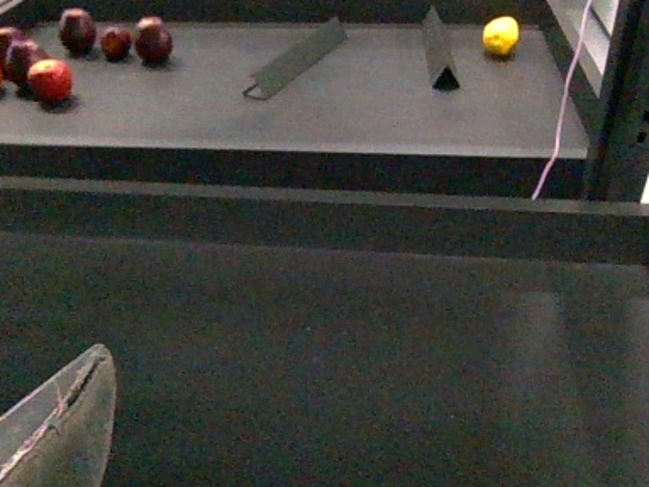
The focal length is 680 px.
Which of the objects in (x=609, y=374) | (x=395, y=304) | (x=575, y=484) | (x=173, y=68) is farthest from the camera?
(x=173, y=68)

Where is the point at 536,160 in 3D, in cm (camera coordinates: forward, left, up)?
(84.8, -26.9, 10.5)

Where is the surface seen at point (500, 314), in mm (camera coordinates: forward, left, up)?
(718, -188, -76)

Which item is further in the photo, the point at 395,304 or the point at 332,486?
the point at 395,304

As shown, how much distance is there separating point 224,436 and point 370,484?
0.14 metres

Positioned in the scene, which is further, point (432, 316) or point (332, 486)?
point (432, 316)

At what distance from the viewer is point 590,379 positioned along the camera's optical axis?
643mm

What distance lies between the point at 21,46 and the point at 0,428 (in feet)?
4.24

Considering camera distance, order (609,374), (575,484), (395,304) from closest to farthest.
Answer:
(575,484)
(609,374)
(395,304)

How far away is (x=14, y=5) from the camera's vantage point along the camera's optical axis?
57.52 inches

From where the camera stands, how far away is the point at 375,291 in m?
0.75

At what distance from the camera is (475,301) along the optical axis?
2.418ft

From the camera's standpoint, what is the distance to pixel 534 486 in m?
0.55

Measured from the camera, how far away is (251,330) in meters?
0.71

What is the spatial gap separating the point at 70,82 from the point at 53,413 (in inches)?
47.68

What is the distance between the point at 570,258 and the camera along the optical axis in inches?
30.99

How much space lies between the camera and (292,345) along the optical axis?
0.69 m

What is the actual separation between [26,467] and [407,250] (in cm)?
74.4

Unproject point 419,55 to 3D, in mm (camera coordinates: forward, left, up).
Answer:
(1351, -192, 381)

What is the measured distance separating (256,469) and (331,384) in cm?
11.3

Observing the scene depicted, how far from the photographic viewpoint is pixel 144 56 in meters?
1.32

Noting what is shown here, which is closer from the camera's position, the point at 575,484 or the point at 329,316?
the point at 575,484
